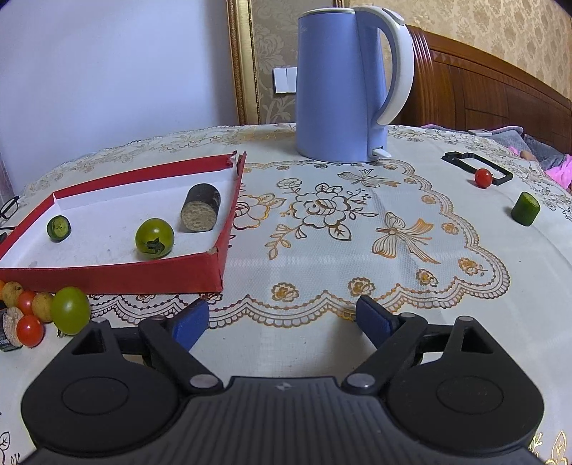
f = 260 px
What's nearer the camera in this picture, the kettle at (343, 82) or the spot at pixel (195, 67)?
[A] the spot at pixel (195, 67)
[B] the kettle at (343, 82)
B
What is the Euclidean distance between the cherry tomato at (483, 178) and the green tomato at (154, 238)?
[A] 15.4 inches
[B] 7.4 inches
A
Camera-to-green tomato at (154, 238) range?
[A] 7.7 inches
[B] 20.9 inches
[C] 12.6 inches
A
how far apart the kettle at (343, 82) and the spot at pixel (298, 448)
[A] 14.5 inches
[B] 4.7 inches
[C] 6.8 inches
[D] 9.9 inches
A
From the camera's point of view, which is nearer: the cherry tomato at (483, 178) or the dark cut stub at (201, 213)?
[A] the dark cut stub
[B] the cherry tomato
A
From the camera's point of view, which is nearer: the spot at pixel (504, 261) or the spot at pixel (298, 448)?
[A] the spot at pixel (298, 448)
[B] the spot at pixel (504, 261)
A
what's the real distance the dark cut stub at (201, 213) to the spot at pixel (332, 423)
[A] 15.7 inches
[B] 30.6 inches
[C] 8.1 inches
C
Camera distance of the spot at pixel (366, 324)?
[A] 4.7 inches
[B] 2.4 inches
A
